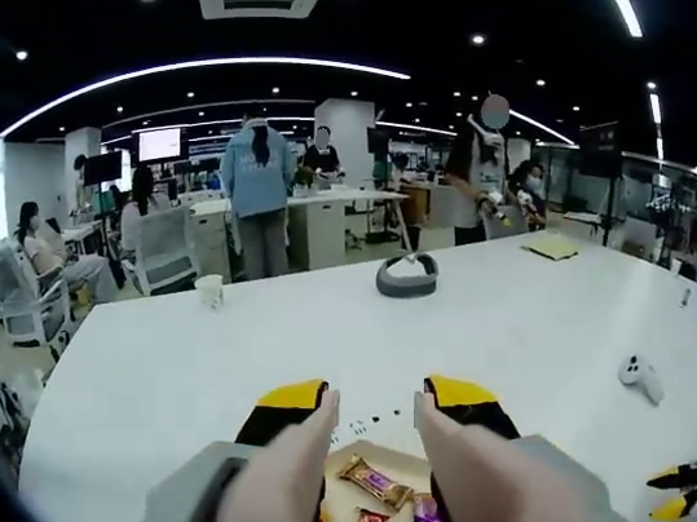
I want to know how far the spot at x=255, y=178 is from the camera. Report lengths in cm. 170.2 centimeters
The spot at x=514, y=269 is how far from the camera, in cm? 84.8 centimeters
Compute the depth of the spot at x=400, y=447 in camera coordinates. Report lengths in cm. 29.3 centimeters
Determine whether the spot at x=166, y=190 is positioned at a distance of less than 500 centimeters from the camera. Yes
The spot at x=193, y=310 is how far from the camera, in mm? 627 millimeters
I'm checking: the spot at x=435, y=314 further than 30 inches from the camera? No
